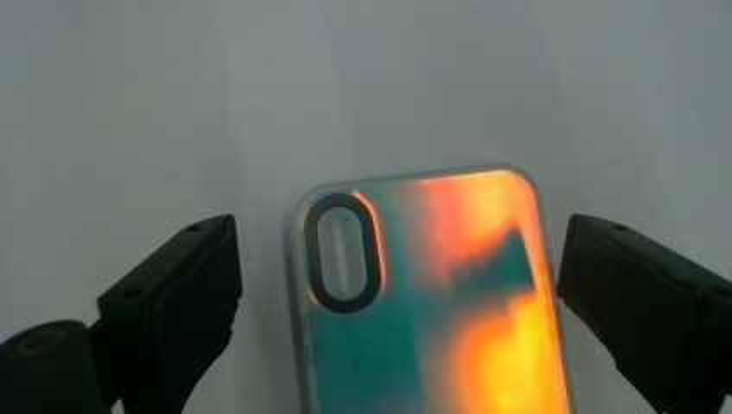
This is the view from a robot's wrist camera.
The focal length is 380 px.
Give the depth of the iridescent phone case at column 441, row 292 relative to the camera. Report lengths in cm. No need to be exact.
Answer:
12
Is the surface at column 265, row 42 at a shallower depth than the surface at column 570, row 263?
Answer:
No.
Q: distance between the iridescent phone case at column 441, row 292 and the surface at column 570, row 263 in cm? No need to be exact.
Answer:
4
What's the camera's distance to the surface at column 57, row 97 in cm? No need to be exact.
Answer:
11
